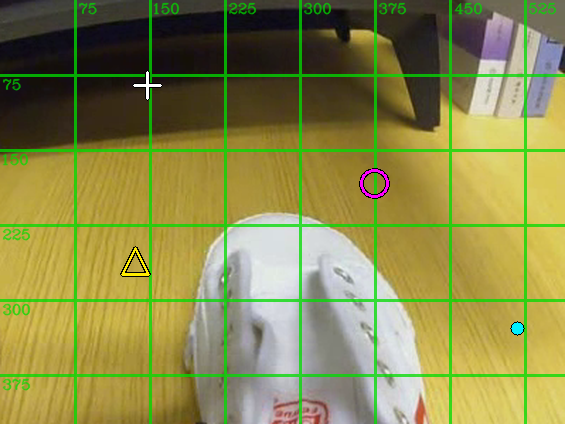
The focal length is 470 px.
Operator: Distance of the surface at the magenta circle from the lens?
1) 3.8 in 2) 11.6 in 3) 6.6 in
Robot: 2) 11.6 in
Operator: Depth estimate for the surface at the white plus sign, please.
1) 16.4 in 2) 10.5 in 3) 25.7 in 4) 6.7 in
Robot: 1) 16.4 in
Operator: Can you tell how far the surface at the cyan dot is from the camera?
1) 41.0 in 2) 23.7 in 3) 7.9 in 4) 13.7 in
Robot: 3) 7.9 in
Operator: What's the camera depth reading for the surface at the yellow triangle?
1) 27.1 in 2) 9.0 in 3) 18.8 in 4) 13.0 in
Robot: 2) 9.0 in
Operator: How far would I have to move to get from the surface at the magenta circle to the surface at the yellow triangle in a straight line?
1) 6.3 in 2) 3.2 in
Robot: 1) 6.3 in
